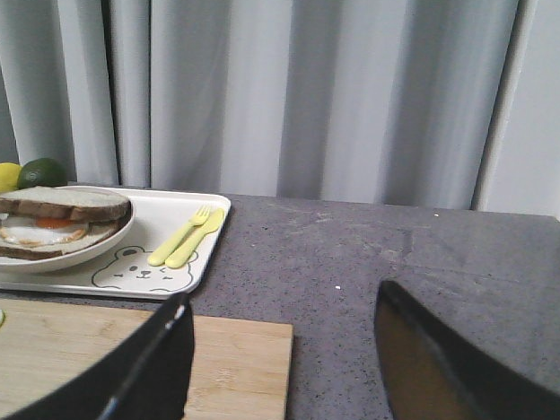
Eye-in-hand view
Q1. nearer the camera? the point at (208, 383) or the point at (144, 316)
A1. That would be the point at (208, 383).

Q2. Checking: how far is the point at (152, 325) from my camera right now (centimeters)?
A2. I'd estimate 9.4cm.

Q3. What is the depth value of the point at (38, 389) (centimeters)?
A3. The depth is 35.1cm.

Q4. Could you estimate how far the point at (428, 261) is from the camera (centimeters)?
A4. I'd estimate 57.1cm.

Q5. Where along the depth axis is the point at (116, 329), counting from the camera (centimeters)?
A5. 41.4cm.

